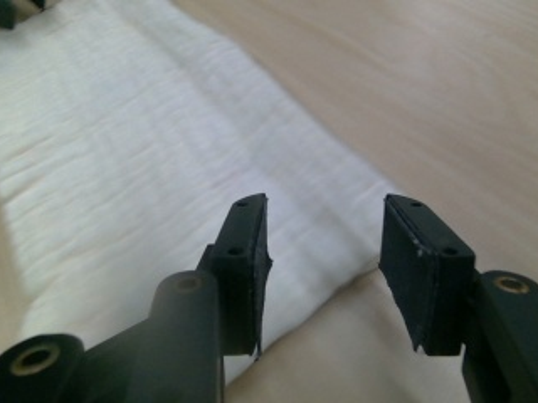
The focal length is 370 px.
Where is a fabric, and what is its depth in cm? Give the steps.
Location: (143, 128)
Opposite edges: (3, 215), (325, 131)
Span in pixels = sqrt((325 - 3)^2 + (215 - 131)^2) = 333 px
Actual span ≈ 16.2 cm
Depth = focal length * actual span / span in pixels = 370 * 16.2 / 333 = 18.0 cm
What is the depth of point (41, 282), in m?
0.15
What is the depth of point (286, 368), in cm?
12.4
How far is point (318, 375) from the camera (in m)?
0.12
